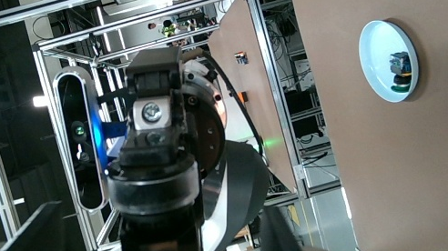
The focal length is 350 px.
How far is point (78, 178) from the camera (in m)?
0.280
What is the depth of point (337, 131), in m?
1.160
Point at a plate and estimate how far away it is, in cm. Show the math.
Pixel: (384, 45)
Endpoints: (374, 20), (403, 99)
Span in pixels = sqrt((403 - 374)^2 + (99 - 20)^2) = 84 px
True span: about 17.9 cm
Distance = focal length * true span / span in pixels = 350 * 17.9 / 84 = 74.6 cm
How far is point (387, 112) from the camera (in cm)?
83.7
